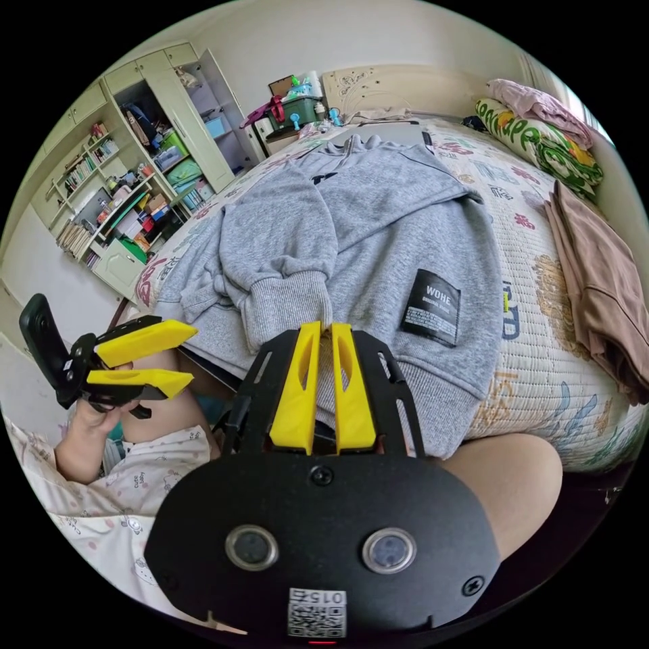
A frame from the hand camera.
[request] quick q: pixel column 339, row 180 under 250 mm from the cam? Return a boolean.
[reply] False
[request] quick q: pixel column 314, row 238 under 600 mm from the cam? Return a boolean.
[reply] True
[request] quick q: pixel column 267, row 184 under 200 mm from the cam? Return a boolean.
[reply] False
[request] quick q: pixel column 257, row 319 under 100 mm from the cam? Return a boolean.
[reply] False
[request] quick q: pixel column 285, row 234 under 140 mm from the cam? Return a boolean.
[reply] False
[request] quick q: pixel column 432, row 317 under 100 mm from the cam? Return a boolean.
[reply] False
